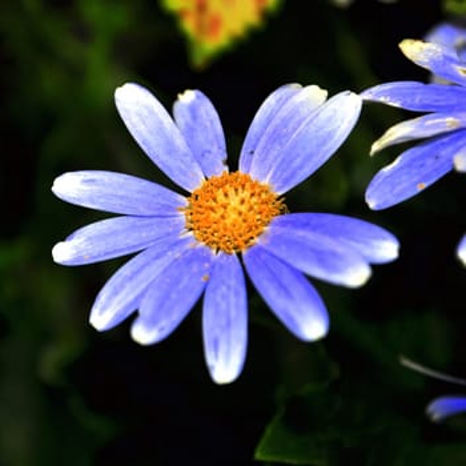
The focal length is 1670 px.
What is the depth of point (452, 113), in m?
0.175
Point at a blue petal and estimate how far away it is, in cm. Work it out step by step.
Location: (117, 193)
Endpoints: (53, 183), (185, 204)
Size in the image = sqrt((185 - 53)^2 + (204 - 183)^2) = 134 px
Actual size: about 1.4 cm
Depth = focal length * actual size / size in the image = 1670 * 1.4 / 134 = 17.4 cm
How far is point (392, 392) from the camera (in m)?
0.210
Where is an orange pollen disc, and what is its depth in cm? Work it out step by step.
Location: (231, 212)
Endpoints: (187, 223), (281, 199)
Size in the image = sqrt((281 - 187)^2 + (223 - 199)^2) = 97 px
Actual size: about 1.1 cm
Depth = focal length * actual size / size in the image = 1670 * 1.1 / 97 = 18.9 cm
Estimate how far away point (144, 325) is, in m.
0.167
